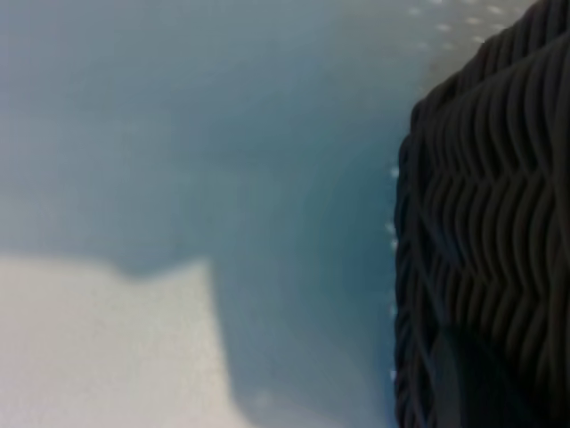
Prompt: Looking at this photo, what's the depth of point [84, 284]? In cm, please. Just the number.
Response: 12.8

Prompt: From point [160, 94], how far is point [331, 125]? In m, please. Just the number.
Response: 0.054

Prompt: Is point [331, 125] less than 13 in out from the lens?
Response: yes

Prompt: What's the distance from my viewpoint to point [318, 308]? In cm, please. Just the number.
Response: 15.8

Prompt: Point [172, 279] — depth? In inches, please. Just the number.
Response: 5.4

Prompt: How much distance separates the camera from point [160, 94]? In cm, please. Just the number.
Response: 13.0

